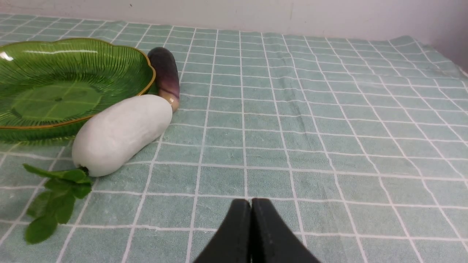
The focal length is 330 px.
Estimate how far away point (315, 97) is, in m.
0.505
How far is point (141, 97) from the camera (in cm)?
36.0
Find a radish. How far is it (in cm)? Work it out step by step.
Location: (121, 133)
Endpoints: (103, 110), (137, 152)
Apparent size = √((137 - 103)² + (152 - 110)²) = 54 px
True size ≈ 5.2 cm
Depth = focal length × true size / apparent size = 330 × 5.2 / 54 = 31.8 cm
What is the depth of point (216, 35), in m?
0.704
